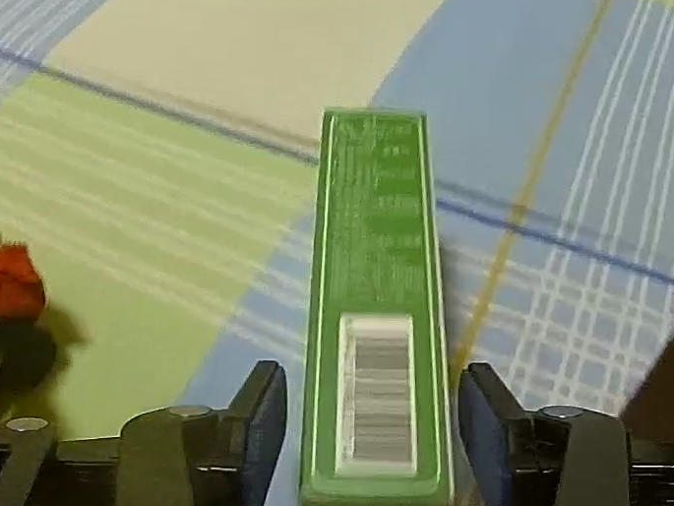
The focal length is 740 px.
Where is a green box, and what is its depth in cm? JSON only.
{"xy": [376, 391], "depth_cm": 13.0}
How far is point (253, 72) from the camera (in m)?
0.296
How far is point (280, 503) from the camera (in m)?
0.182
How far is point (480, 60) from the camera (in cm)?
30.7
